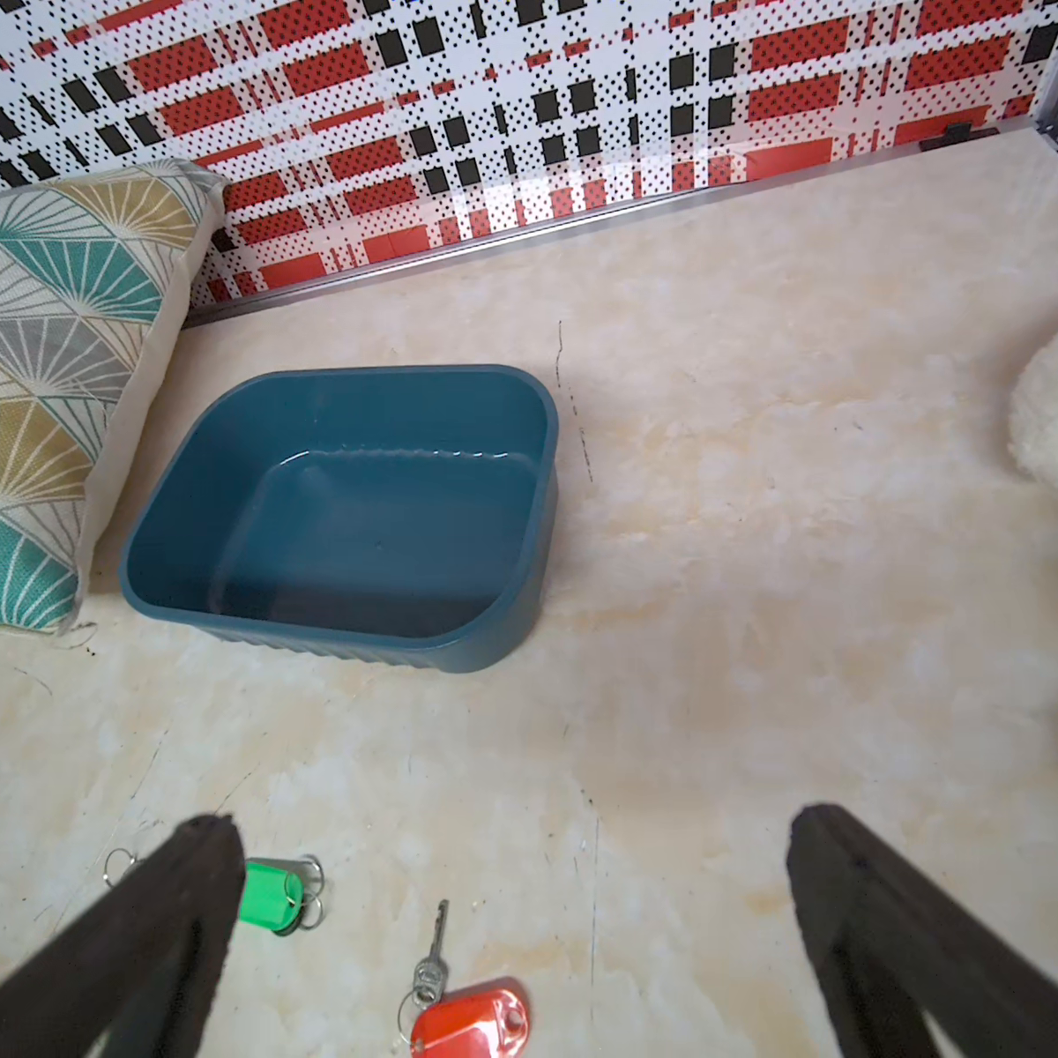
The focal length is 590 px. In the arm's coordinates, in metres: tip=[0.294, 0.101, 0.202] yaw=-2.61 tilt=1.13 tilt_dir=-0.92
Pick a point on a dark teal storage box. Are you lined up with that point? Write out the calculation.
Dark teal storage box: at (352, 646)
Where the gripper would land if lowered vertically: (626, 948)
Gap right in the picture ≈ -0.108 m
Gap up in the picture ≈ 0.105 m
Picture right, in the arm's axes = (cos(yaw), sin(yaw)) = (cos(-2.61), sin(-2.61)) = (-0.862, -0.507)
Picture up, in the arm's axes = (-sin(yaw), cos(yaw)) = (0.507, -0.862)
Move = gap right * picture right + gap up * picture up = -0.108 * (-0.862, -0.507) + 0.105 * (0.507, -0.862) = (0.146, -0.036) m
Goal = tip + move = (0.294, 0.101) + (0.146, -0.036) = (0.440, 0.065) m
Length of the move = sqrt(0.146^2 + (-0.036)^2) = 0.150 m
Lined up (within 0.02 m)? 0.150 >= 0.02, so no
